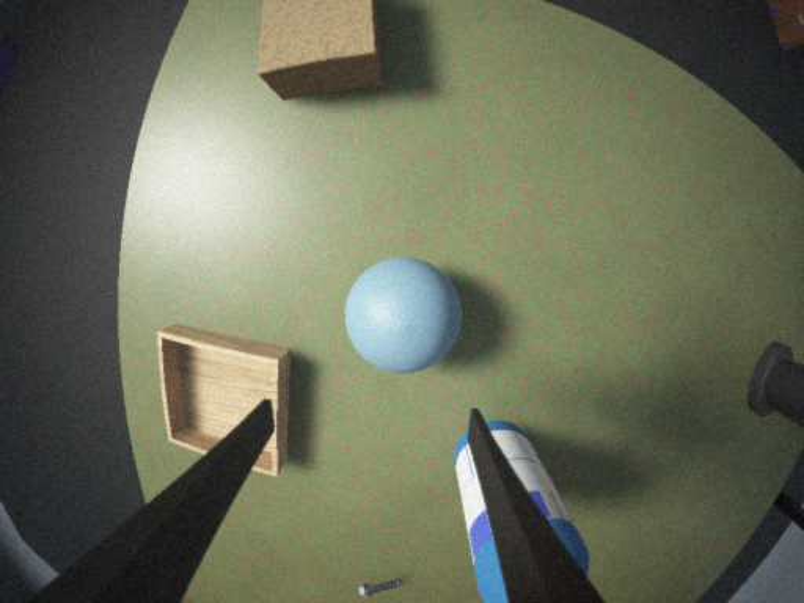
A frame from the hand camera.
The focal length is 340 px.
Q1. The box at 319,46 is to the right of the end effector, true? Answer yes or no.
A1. No

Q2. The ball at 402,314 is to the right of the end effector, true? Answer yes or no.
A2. Yes

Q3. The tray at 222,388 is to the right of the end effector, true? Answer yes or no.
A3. No

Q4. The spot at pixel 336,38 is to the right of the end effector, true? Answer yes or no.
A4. No

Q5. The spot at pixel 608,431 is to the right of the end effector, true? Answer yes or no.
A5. Yes

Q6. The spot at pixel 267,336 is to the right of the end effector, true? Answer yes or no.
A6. No

